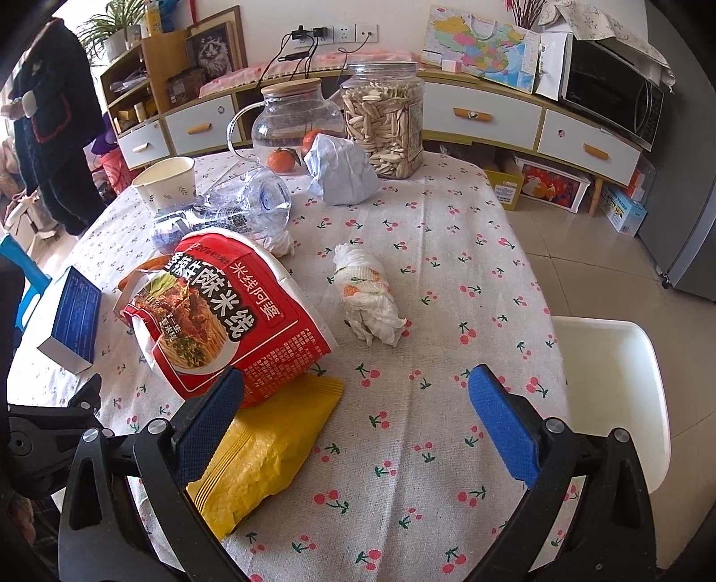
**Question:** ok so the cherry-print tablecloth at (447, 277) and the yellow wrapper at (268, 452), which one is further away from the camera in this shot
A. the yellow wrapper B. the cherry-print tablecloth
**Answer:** B

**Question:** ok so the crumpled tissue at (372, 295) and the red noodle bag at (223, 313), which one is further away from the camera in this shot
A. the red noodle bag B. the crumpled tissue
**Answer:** B

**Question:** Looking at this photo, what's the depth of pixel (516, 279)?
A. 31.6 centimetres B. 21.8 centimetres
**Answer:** B

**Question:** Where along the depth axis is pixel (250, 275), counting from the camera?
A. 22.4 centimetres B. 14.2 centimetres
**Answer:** B

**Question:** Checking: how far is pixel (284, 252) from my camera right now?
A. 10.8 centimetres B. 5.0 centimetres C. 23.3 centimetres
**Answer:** C

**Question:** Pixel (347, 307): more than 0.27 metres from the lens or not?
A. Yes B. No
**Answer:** B

